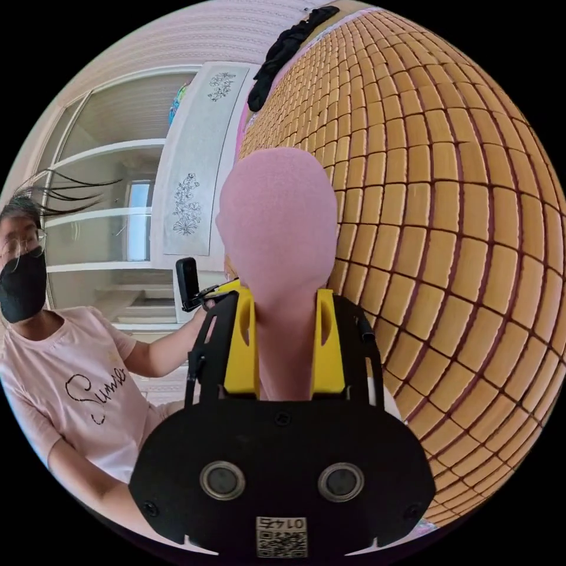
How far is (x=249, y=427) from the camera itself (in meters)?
0.04

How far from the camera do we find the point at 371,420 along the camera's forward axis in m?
0.04

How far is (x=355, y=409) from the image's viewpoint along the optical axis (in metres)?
0.04

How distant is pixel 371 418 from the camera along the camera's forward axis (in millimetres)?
41

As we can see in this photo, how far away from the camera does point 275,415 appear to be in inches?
1.76

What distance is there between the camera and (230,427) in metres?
0.04

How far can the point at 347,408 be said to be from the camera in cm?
4.5

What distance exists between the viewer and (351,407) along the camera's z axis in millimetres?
45
